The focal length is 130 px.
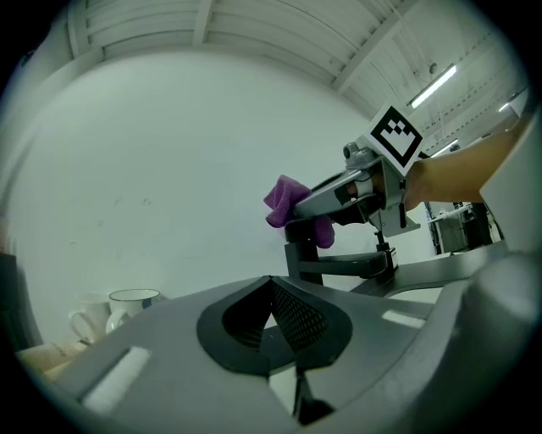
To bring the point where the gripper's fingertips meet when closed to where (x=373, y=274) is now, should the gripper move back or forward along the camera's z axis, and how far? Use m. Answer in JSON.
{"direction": "back", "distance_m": 0.022}

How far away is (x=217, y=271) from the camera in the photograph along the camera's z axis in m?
0.20

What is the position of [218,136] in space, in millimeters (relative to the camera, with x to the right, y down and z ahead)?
(-137, -199, 280)

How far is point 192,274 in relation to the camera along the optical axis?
180 millimetres

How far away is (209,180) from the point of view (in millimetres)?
240

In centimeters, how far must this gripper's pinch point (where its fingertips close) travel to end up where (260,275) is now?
12.8

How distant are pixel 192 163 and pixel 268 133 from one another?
0.775ft

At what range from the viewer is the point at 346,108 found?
2.986 ft

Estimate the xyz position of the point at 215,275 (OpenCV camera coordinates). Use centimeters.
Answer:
(-9.5, 10.2, 19.3)

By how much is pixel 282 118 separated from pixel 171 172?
16.32 inches

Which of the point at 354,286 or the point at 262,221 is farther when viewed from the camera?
the point at 354,286

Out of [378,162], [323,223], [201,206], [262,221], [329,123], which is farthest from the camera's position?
[329,123]

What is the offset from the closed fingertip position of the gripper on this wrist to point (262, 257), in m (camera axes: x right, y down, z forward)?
(-0.027, 0.026, 0.122)

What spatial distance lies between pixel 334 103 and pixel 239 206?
3.861ft

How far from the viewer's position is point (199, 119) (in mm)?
277

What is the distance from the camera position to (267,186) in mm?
286

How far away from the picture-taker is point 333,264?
124mm

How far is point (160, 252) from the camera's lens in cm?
16.9

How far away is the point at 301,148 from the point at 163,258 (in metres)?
0.45

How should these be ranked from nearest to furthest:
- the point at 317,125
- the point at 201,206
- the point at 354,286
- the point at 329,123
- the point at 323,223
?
the point at 323,223 → the point at 201,206 → the point at 354,286 → the point at 317,125 → the point at 329,123

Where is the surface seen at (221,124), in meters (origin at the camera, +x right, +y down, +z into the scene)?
(-0.141, -0.254, 0.298)

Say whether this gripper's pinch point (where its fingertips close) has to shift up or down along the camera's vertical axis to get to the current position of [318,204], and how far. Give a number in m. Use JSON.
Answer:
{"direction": "up", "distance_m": 0.066}

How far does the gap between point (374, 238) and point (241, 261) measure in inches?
18.26

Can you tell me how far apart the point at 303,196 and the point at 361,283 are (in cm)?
34.1

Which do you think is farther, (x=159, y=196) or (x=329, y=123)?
(x=329, y=123)

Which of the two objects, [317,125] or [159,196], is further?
[317,125]

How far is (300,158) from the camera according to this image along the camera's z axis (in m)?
0.36
